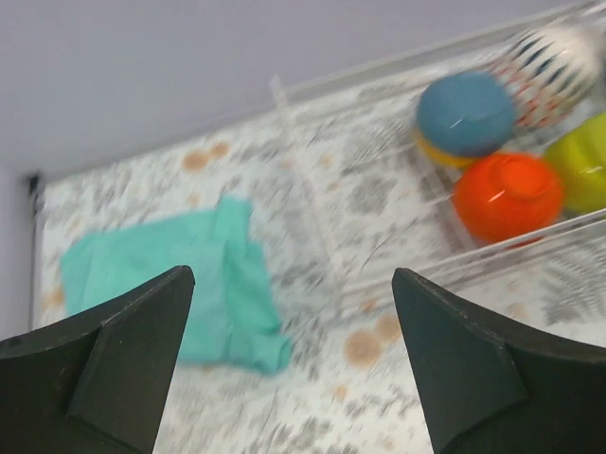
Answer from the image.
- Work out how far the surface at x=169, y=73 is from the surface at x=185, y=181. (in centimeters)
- 14.7 centimeters
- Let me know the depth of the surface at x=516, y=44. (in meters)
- 0.449 meters
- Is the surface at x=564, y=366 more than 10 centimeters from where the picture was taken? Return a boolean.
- false
